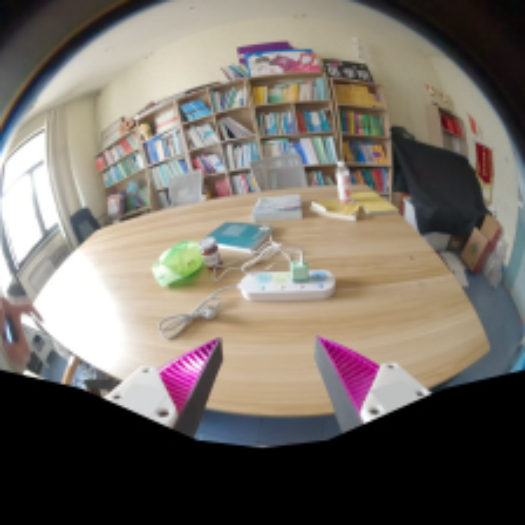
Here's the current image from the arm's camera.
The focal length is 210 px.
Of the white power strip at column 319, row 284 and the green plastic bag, the green plastic bag is taller.
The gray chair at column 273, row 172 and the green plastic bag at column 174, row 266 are 133 cm apart.
